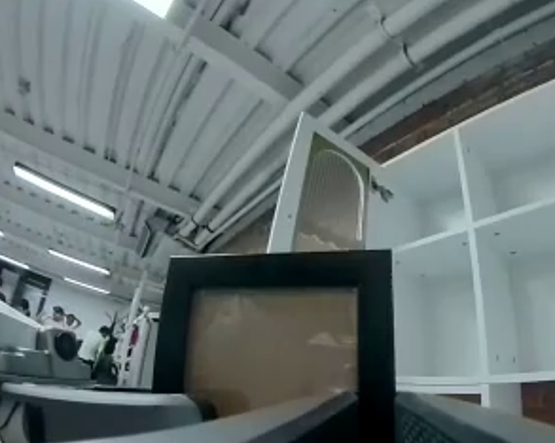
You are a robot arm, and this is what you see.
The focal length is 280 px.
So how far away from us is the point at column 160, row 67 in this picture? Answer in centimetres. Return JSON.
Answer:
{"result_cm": 187.1}
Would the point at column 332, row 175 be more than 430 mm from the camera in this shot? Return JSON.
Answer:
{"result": true}
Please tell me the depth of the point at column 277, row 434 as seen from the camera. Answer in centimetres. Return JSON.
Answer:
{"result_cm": 7.3}
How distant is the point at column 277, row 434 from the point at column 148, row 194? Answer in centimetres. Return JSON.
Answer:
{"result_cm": 322.7}
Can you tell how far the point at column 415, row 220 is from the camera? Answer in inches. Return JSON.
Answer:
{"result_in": 34.8}
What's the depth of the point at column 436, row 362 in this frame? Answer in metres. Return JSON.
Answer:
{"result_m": 0.659}
